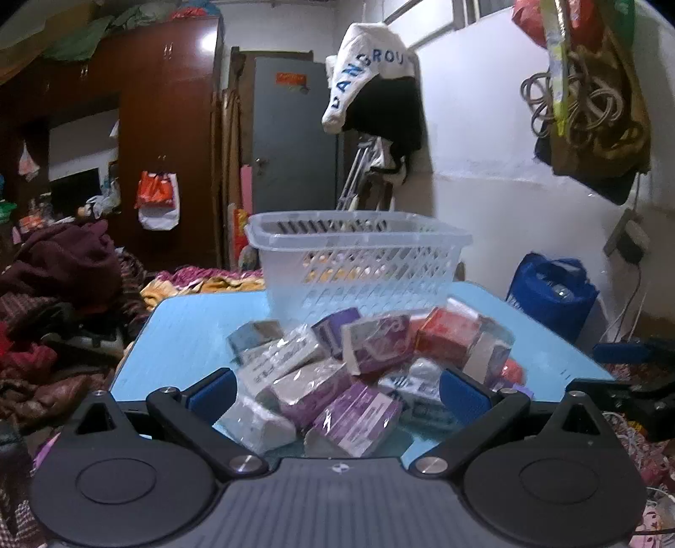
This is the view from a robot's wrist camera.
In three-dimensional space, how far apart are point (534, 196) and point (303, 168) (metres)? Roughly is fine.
2.2m.
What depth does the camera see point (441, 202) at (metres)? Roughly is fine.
1.3m.
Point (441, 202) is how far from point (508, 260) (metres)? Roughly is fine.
0.5m.
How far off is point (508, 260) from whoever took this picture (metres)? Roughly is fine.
0.9m.
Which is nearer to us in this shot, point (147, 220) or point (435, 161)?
Point (435, 161).
